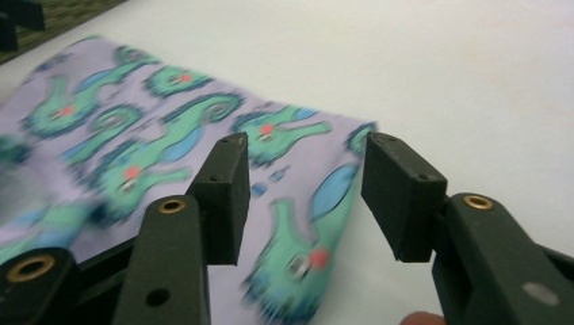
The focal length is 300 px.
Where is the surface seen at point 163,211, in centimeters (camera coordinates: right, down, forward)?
(-2.9, 1.2, 7.0)

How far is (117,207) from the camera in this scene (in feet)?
0.59

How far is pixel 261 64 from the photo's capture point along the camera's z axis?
0.894 feet

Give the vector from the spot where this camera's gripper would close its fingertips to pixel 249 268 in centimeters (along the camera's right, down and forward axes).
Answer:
(-2.7, 4.5, 3.1)

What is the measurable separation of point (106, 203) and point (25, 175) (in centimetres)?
7.6

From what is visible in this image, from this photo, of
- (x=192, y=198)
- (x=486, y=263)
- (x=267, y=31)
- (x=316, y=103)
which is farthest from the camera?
(x=267, y=31)

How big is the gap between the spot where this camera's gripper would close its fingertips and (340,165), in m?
0.07

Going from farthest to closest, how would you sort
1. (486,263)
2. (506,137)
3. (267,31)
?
(267,31), (506,137), (486,263)

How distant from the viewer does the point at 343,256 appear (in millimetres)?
146

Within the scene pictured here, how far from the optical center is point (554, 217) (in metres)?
0.14

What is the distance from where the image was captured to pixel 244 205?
3.80 inches

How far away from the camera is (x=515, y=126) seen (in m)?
0.18

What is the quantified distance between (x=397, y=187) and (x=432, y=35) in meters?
0.24

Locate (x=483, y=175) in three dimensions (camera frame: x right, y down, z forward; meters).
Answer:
(0.111, 0.007, 0.164)

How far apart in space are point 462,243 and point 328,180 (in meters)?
0.11

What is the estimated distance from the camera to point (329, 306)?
13.2 centimetres

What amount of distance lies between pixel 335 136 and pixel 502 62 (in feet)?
0.49

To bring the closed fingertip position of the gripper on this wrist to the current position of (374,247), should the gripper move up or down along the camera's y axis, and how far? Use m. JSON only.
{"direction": "down", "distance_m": 0.036}

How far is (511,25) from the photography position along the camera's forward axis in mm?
258

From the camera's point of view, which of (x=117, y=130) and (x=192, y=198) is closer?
(x=192, y=198)

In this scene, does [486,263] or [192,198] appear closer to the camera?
[486,263]

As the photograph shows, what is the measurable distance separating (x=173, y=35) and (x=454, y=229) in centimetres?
35.6

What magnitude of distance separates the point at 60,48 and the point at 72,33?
40mm

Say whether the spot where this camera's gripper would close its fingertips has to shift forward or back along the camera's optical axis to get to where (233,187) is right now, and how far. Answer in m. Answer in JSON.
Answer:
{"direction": "back", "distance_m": 0.033}

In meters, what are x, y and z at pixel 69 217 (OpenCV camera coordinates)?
(-0.126, 0.032, 0.169)

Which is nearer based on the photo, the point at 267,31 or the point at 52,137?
the point at 52,137

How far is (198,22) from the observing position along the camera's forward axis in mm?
353
